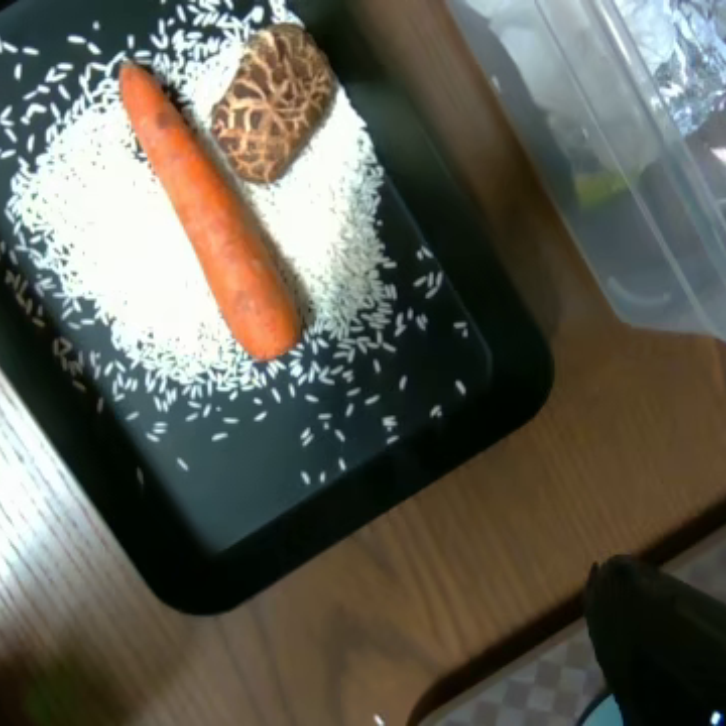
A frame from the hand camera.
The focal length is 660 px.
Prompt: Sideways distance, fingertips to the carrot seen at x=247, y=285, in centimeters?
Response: 1.3 centimeters to the left.

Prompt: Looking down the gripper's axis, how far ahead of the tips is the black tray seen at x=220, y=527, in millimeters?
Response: Roughly 164 millimeters.

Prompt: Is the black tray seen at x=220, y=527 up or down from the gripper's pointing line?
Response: Down.

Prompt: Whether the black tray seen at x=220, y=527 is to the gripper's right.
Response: No.

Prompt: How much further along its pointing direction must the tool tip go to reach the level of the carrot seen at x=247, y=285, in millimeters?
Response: Roughly 179 millimeters.

